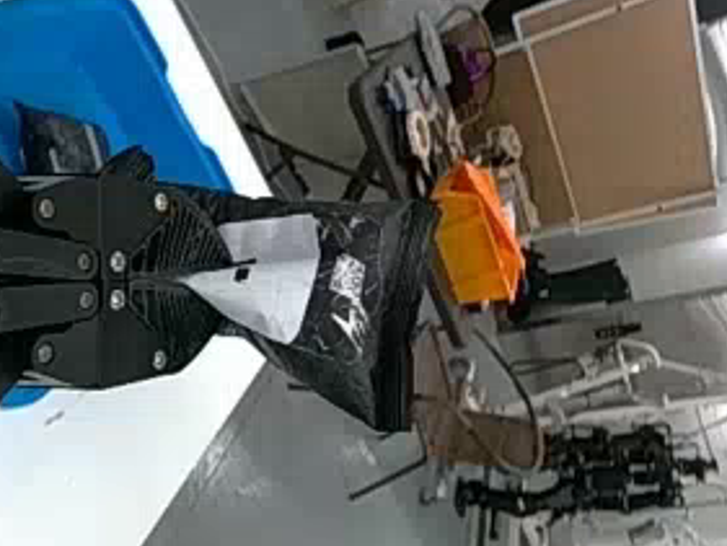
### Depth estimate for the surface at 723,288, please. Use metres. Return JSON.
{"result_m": 4.42}

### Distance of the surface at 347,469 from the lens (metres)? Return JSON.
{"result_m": 2.31}

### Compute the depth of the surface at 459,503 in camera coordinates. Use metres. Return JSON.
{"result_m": 3.15}

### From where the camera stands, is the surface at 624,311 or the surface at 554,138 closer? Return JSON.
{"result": "surface at 554,138"}

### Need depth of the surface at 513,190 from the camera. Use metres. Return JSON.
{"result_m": 1.75}

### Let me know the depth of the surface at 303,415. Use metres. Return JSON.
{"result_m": 2.14}

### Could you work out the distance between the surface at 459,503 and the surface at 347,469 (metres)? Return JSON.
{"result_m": 1.15}

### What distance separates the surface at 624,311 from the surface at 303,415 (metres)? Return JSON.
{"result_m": 3.69}

